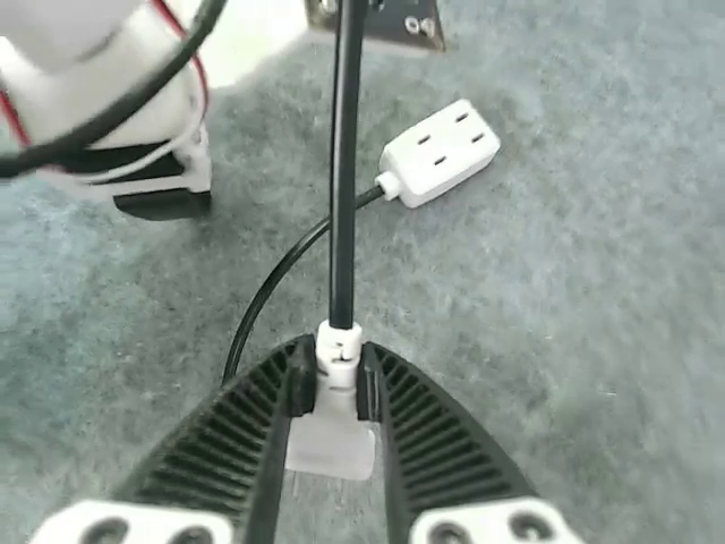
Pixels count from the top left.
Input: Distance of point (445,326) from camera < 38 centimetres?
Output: yes
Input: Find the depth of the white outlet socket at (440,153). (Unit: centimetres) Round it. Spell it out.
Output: twenty-two centimetres
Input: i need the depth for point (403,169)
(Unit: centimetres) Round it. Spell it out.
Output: twenty-two centimetres
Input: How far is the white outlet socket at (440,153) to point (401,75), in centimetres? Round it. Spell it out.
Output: six centimetres
